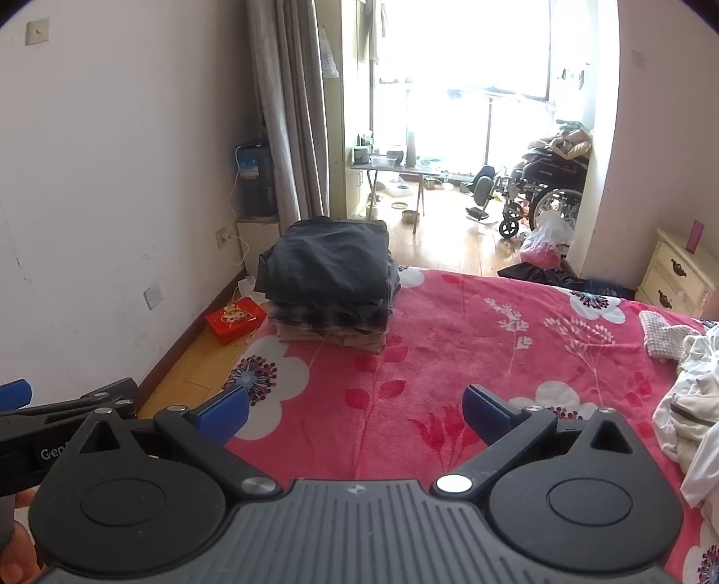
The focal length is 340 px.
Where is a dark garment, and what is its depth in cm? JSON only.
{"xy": [326, 260], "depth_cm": 61.3}
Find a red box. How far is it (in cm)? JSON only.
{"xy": [241, 317], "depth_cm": 146.4}
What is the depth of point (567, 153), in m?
1.608
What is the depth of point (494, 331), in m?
0.704
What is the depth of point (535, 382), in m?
0.585
